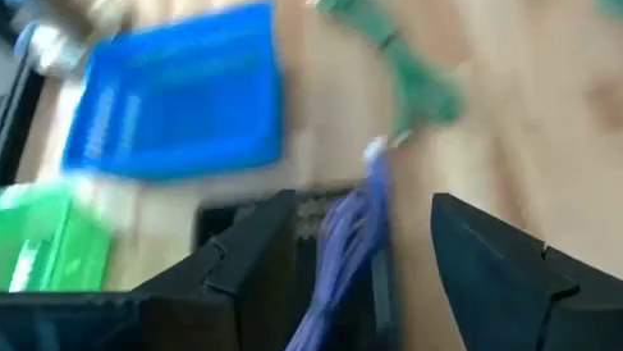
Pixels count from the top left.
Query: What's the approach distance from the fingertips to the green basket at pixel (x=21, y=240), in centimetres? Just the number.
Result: 18.2
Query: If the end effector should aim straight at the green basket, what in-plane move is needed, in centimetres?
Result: 25.4 to the left, then 12.5 down
